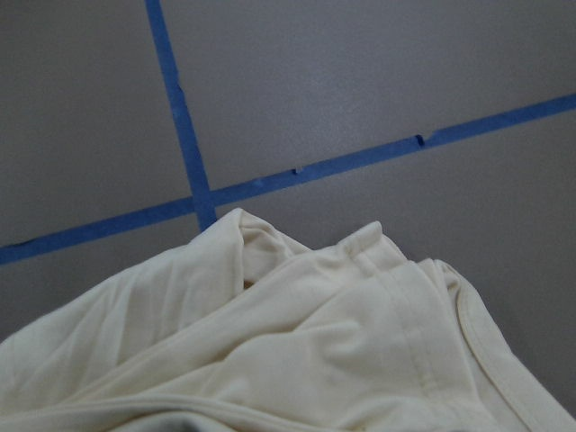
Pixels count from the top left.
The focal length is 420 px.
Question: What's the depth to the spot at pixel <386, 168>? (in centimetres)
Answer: 23.3 cm

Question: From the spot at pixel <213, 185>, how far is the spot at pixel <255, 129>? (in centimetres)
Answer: 4.3 cm

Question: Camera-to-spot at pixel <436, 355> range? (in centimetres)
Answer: 18.0 cm

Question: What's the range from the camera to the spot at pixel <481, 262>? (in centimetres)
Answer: 21.0 cm

